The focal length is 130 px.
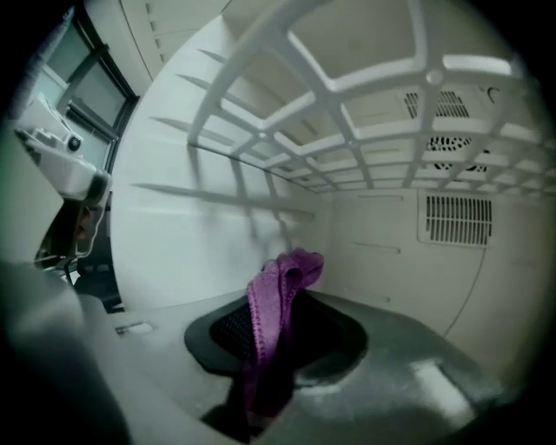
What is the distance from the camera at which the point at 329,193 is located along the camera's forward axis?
172mm

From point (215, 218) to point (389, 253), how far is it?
0.572 ft

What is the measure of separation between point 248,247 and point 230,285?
31 mm

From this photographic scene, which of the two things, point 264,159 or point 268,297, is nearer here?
point 268,297

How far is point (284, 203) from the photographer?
124 millimetres

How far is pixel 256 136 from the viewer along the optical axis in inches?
2.36

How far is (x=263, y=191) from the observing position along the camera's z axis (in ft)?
0.34

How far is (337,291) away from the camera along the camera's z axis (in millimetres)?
158

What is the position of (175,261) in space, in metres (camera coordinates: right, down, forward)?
(-0.057, 0.021, 0.060)

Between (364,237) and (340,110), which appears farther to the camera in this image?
(364,237)

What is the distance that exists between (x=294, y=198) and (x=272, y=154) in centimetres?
5.0

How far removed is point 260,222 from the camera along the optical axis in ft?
0.34

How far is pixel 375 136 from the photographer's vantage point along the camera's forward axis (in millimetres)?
47

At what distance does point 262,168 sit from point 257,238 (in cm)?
5.7

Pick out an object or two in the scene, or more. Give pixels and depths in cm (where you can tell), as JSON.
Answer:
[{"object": "white grid shelf", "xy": [347, 78]}, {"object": "purple cloth", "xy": [281, 286], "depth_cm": 8.2}]

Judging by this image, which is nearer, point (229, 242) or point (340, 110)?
point (340, 110)

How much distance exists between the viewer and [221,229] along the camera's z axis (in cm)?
8.1

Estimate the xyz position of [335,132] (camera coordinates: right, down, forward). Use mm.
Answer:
(84, -137, 165)
